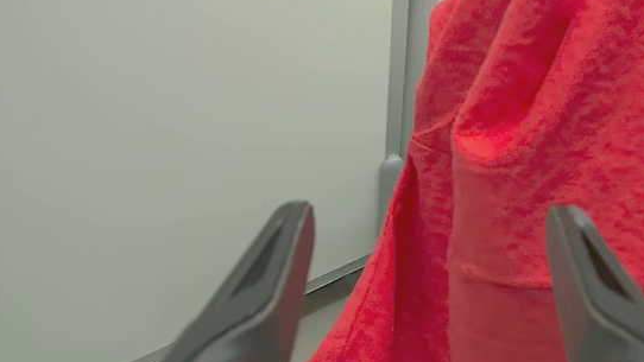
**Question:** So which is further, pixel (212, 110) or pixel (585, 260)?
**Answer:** My answer is pixel (212, 110).

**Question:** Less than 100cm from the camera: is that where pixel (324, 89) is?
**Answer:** yes

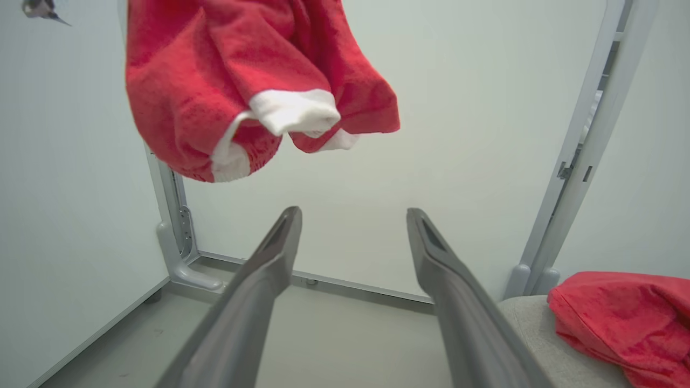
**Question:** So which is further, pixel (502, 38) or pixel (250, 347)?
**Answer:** My answer is pixel (502, 38).

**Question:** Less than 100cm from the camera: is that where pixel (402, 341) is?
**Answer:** yes

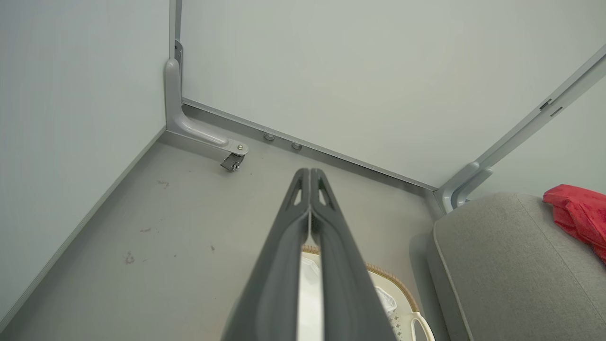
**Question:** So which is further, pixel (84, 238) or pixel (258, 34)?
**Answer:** My answer is pixel (258, 34).

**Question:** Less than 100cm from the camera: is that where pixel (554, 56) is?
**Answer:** yes

